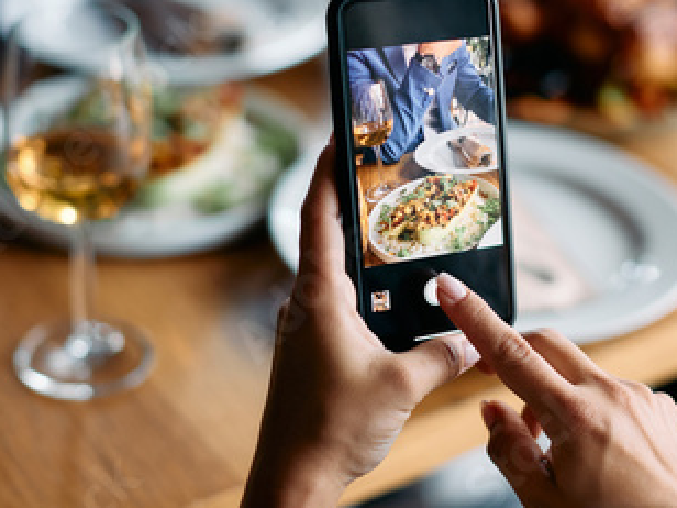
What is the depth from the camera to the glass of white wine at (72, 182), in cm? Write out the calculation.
Edges: (77, 1), (77, 402)
True span across the view ≈ 32.4 cm
Span in the image = 402 − 1 = 401 px
Focal length ≈ 1030 px
Depth = focal length × true span ÷ span in the image = 1030 × 32.4 ÷ 401 = 83.2 cm
